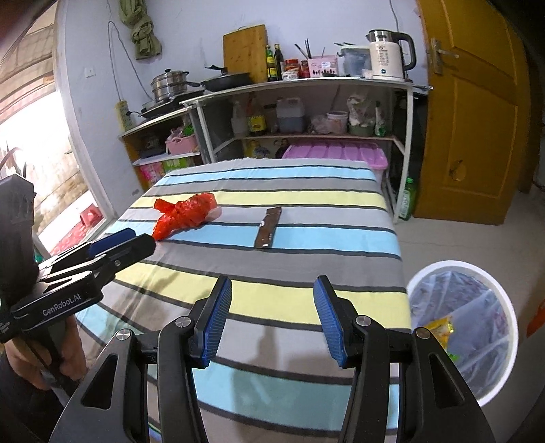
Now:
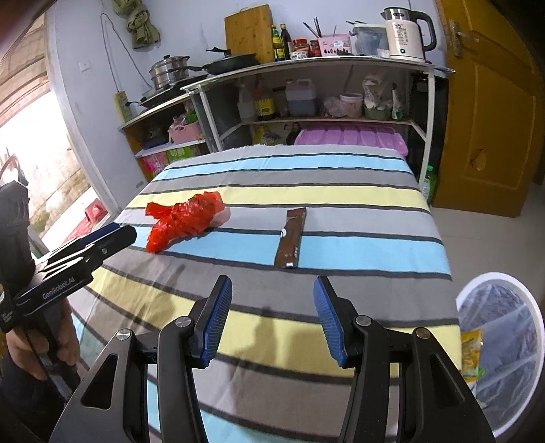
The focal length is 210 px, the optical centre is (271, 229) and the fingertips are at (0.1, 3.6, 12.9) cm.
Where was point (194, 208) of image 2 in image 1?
[194, 204]
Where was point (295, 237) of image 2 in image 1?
[270, 227]
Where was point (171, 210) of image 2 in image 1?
[175, 206]
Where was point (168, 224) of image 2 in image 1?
[172, 217]
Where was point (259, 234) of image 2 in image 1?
[243, 226]
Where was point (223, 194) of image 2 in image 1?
[217, 197]
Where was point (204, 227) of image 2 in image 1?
[200, 220]
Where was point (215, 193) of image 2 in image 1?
[210, 194]
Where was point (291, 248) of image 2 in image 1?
[266, 234]
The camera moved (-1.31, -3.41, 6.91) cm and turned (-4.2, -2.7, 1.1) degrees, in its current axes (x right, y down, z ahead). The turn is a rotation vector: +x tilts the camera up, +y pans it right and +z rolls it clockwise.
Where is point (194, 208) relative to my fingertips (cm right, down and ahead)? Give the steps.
In image 1: (194, 204)
Lens distortion: small
With the camera's turn undone = (194, 204) rotated by (4.2, 2.7, -1.1) degrees = (204, 190)
Parallax in y = 190 − 208 = -18 px
Pixels from centre = 190 − 229 = -39 px
Depth = (focal length × move down − pixels from centre × move ahead) ÷ parallax = (210 × (-3.41) − (-39) × 6.91) ÷ (-18) = (-716.1 − (-269.49)) ÷ (-18) = -446.61 ÷ (-18) = 24.8 cm
Right of the camera ≈ -9.5 cm
Down from the camera ≈ -2.6 cm
Offset = (right, down, depth) − fingertips = (-9.5, -2.6, 24.8) − (0.1, 3.6, 12.9) = (-9.6, -6.2, 11.9) cm
Is that point where the fingertips would close? no
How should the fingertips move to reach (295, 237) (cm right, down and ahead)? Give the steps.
In image 1: (270, 227)
Lens distortion: small
With the camera's turn undone = (270, 227) rotated by (4.2, 2.7, -1.1) degrees = (280, 211)
Parallax in y = 211 − 237 = -26 px
Pixels from centre = 211 − 229 = -18 px
Depth = (focal length × move down − pixels from centre × move ahead) ÷ parallax = (210 × (-3.41) − (-18) × 6.91) ÷ (-26) = (-716.1 − (-124.38)) ÷ (-26) = -591.72 ÷ (-26) = 22.8 cm
Right of the camera = (x − centre x) × depth ÷ focal length = (295 − 271) × 22.8 ÷ 210 = 2.6 cm
Down from the camera = (y − centre y) × depth ÷ focal length = (237 − 229) × 22.8 ÷ 210 = 0.9 cm
Offset = (right, down, depth) − fingertips = (2.6, 0.9, 22.8) − (0.1, 3.6, 12.9) = (2.5, -2.7, 9.9) cm
Is that point where the fingertips would close? no
